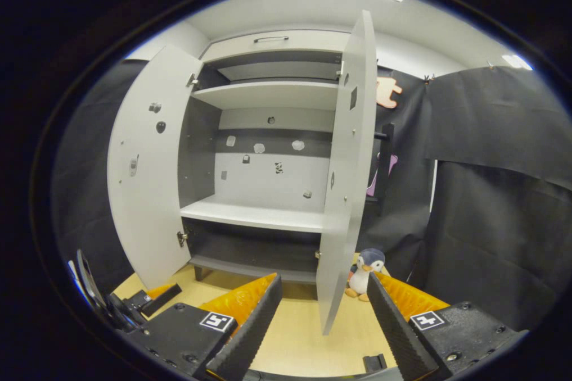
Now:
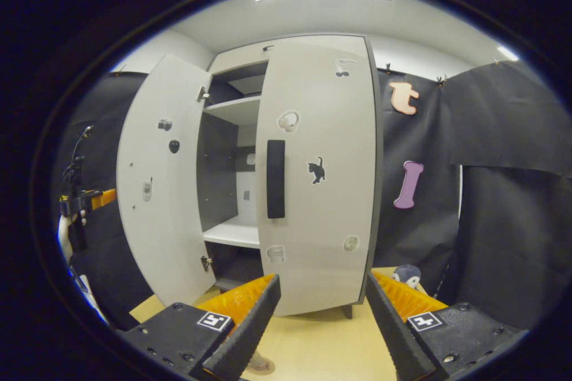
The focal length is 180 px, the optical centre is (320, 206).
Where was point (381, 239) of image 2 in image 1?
hidden
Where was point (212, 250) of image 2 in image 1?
[188, 226]
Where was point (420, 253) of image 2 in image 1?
[390, 241]
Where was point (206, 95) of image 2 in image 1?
[195, 81]
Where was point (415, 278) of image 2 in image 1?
[379, 262]
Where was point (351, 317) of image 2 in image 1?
[317, 297]
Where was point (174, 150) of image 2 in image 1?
[160, 130]
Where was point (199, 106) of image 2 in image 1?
[187, 91]
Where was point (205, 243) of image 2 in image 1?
[182, 219]
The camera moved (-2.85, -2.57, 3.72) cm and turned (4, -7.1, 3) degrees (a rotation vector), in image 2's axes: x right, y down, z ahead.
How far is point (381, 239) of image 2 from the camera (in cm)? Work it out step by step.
Same point in image 1: hidden, so can't triangulate
Estimated depth ≈ 100.3 cm
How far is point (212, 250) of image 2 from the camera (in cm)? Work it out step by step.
Same point in image 1: (188, 226)
Lens distortion: too large to triangulate
Estimated depth ≈ 52.5 cm
